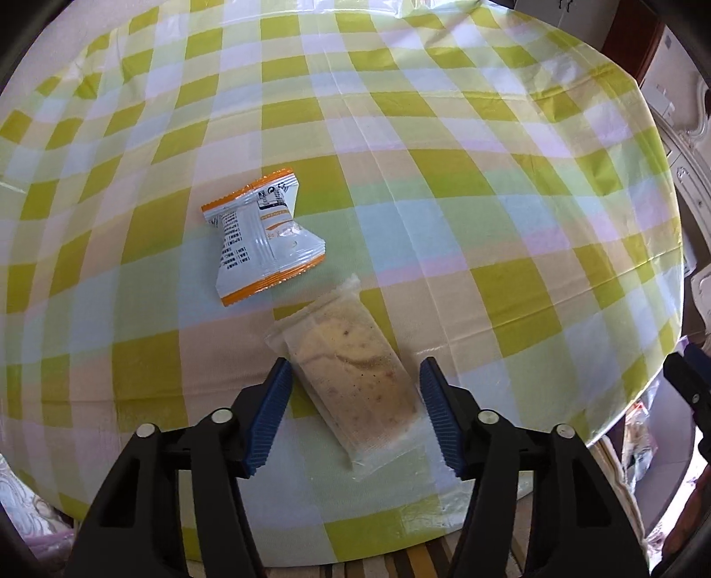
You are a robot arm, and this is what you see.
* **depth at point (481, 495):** 0.05 m
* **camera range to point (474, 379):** 0.13 m
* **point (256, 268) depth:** 0.13 m
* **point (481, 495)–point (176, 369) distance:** 0.14 m
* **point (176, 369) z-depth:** 0.12 m
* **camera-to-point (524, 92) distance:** 0.24 m
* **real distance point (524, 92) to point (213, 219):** 0.40 m
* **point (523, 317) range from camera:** 0.14 m
